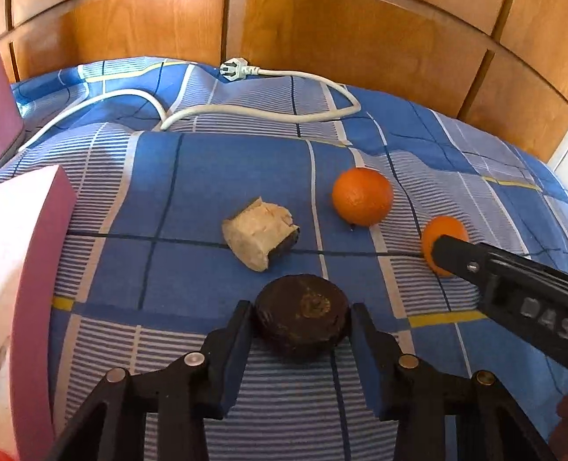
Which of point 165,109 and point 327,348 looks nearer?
point 327,348

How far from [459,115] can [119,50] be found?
549 mm

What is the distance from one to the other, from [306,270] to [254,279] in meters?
0.029

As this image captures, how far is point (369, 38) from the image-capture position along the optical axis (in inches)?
11.09

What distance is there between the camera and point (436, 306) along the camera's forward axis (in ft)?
0.454

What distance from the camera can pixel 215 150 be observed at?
182 millimetres

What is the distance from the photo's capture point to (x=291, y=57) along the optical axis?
305mm

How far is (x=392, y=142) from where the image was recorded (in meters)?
0.240

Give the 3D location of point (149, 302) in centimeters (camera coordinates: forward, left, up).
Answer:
(11.9, 6.8, -3.5)

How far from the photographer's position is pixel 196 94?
253mm

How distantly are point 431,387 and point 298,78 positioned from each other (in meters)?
0.312

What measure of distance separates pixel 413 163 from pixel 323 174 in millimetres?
100

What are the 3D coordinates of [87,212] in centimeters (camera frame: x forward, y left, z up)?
(14.6, 13.2, 1.3)

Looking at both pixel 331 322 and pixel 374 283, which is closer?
pixel 331 322

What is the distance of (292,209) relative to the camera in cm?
17.1

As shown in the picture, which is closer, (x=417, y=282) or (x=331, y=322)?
(x=331, y=322)

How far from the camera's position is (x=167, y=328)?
0.368 ft
